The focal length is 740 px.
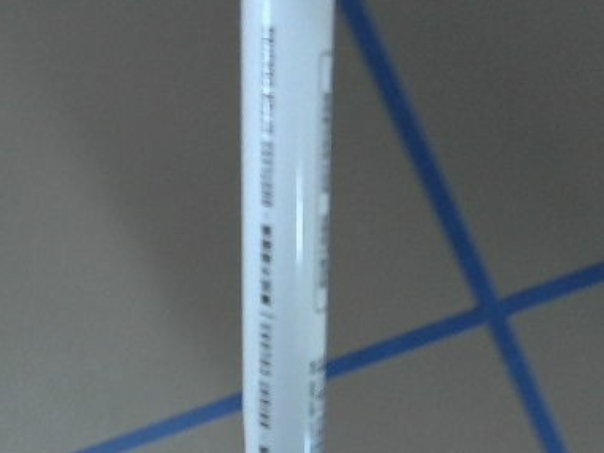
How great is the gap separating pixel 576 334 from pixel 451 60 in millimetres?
150

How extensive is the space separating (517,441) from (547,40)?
0.20m

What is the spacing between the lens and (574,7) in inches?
12.88

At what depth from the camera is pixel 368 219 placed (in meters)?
0.36

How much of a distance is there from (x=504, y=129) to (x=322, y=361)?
23.9 centimetres

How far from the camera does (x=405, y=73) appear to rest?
0.34 metres

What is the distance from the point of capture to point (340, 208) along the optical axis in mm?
356

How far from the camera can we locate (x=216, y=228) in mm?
360

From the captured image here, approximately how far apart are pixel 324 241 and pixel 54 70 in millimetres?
251

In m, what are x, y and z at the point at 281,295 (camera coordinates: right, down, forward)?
(-0.004, 0.012, 0.125)

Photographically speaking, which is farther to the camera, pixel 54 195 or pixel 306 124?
pixel 54 195

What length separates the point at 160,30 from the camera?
0.33 meters

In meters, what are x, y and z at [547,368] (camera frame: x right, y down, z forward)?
(0.122, 0.071, 0.383)

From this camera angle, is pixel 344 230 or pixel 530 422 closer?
pixel 344 230

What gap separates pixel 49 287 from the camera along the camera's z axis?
37.1cm

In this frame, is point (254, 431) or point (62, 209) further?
point (62, 209)

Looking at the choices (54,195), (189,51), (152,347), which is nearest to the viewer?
(189,51)

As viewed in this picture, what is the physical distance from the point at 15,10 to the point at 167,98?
80mm

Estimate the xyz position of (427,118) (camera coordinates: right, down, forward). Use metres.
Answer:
(0.056, -0.049, 0.342)

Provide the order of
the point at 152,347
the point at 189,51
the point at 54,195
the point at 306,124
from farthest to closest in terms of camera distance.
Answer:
the point at 152,347 > the point at 54,195 > the point at 189,51 > the point at 306,124

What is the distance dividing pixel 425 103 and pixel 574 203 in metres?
0.08

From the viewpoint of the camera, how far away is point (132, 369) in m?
0.39

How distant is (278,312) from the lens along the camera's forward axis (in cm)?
12.5
